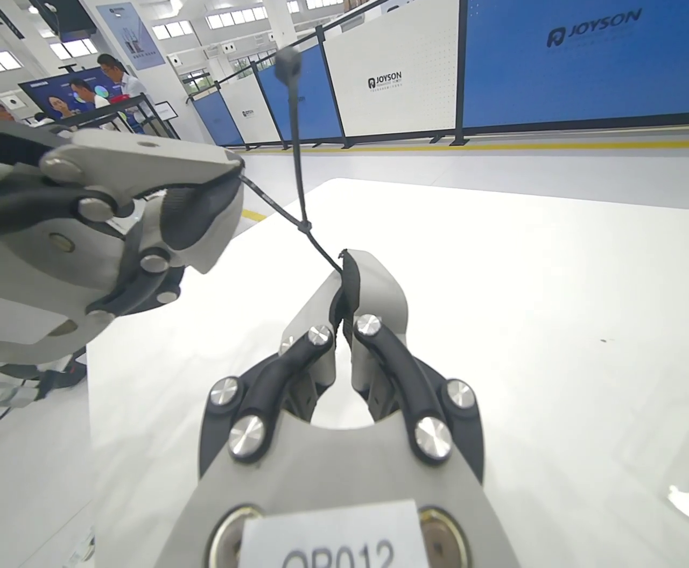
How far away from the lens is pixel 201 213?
93 millimetres

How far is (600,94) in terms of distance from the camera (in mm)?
1476

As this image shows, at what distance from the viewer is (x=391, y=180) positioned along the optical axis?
193.9 centimetres

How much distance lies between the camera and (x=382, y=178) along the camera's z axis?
2005 millimetres

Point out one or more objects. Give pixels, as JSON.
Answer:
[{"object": "zip tie", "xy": [303, 225]}]

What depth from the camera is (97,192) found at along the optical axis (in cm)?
8.3

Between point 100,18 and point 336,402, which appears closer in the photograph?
point 336,402

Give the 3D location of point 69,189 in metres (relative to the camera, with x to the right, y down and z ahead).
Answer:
(-0.094, -0.027, 0.080)

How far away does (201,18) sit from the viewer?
161.04 inches

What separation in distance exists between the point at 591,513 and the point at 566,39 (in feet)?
7.610

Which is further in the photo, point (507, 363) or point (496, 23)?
point (496, 23)

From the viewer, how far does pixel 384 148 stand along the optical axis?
96.16 inches

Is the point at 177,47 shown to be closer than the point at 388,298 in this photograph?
No

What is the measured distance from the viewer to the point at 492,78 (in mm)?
1767

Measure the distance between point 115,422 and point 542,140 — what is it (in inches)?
94.26

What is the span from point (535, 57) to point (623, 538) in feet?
7.731

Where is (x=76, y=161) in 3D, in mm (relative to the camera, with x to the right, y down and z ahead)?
(-89, -36, 77)

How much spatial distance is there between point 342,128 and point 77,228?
3275 millimetres
